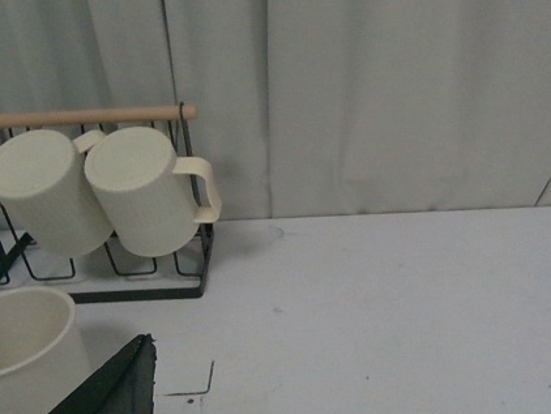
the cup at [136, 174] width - 9.4 cm
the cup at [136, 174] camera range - 42.5 cm
